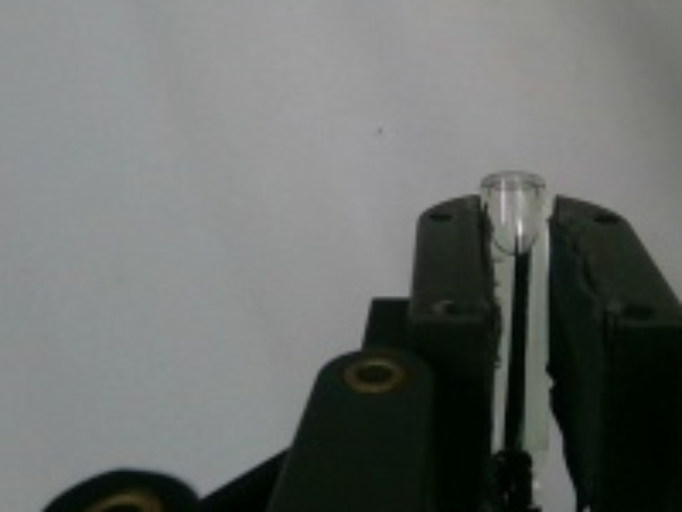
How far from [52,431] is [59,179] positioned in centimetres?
5.5

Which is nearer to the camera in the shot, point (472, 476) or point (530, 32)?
point (472, 476)

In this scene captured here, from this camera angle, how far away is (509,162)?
6.05 inches

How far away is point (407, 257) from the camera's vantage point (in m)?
0.153

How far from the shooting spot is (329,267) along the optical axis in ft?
0.513

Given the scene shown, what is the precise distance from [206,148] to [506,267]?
9.7 centimetres

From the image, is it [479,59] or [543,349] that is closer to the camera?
[543,349]

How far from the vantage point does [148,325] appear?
162mm

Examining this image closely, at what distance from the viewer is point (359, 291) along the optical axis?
6.04 inches

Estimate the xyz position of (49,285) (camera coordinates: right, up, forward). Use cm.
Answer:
(-6.1, -0.6, 16.9)

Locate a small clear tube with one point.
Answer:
(513, 203)

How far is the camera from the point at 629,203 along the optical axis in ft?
0.479

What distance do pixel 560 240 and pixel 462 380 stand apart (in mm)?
24

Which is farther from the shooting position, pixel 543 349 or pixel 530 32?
pixel 530 32

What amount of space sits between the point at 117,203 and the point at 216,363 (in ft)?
0.144

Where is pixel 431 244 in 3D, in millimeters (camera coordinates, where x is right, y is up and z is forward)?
(11, 2, 90)

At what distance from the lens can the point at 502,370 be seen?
3.44 inches

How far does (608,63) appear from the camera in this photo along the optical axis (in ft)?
0.507
